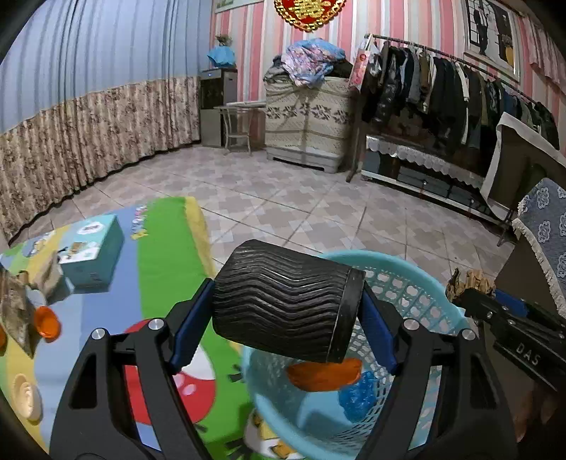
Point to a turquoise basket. (417,283)
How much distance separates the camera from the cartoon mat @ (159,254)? 265 mm
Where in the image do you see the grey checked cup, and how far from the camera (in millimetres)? grey checked cup not found
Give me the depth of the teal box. 195 mm
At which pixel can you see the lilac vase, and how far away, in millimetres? no lilac vase in view
